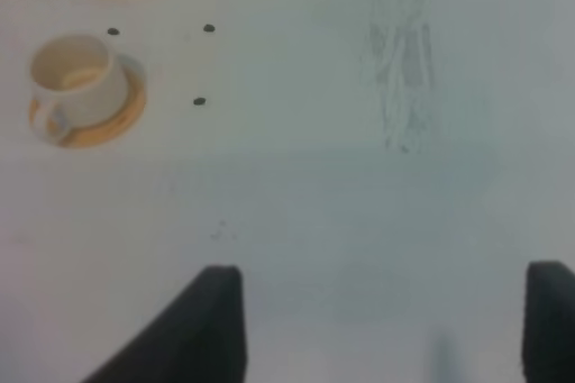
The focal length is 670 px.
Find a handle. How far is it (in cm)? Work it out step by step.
Location: (48, 115)
Endpoints: (40, 105), (59, 142)
Size in pixels = √((59 − 40)² + (142 − 105)²) = 42 px
Real size ≈ 2.7 cm
Depth = focal length × real size ÷ size in pixels = 670 × 2.7 ÷ 42 = 43.1 cm
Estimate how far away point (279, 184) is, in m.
0.418
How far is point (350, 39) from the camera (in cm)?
49.8
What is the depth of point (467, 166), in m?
0.426
